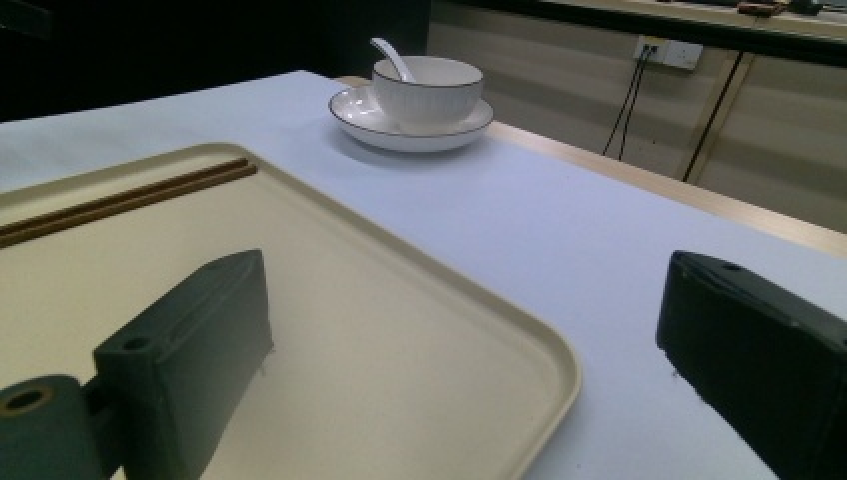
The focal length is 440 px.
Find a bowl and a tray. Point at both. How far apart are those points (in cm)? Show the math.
Bowl: pixel (430, 105), depth ~ 40.7 cm
Tray: pixel (416, 385), depth ~ 21.2 cm
Difference in the image plane ~ 19.7 cm
Depth difference = 40.7 - 21.2 = 19.5 cm
Total distance = sqrt(difference in the image plane**2 + depth difference**2) = sqrt(19.7**2 + 19.5**2) = 27.7 cm
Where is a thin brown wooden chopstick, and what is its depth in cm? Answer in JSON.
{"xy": [168, 189], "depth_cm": 33.9}
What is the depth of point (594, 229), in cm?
34.1
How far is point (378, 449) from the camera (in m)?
0.185
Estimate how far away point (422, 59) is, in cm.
48.7
